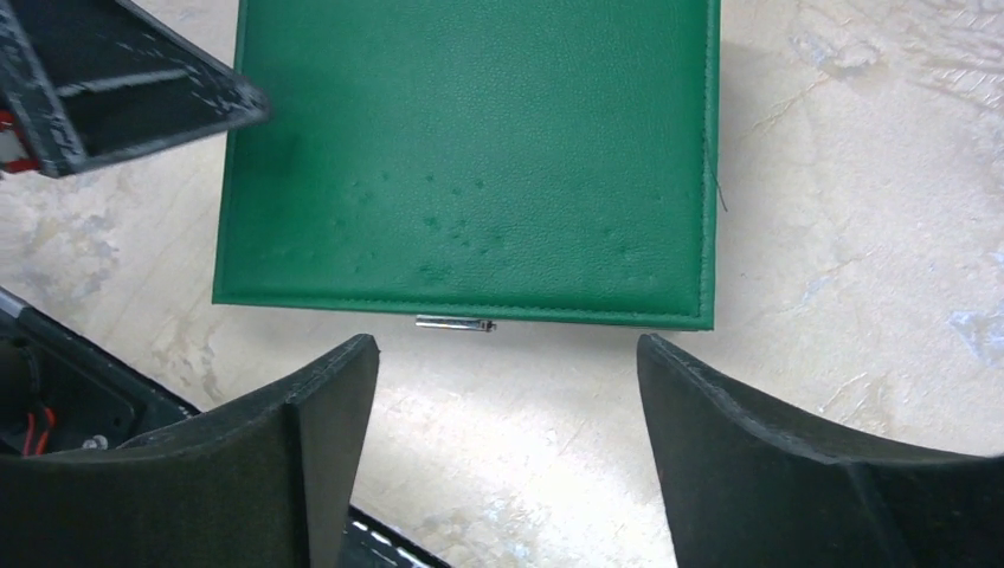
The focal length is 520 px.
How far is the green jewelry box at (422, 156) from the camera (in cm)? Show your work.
True span ≈ 22.2 cm
Edge pixels: (228, 151), (715, 164)
Span in pixels = sqrt((715 - 228)^2 + (164 - 151)^2) = 487 px
Distance = focal length * true span / span in pixels = 520 * 22.2 / 487 = 23.7 cm
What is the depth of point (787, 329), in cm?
27.5
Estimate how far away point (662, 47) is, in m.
0.21
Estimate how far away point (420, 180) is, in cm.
22.5
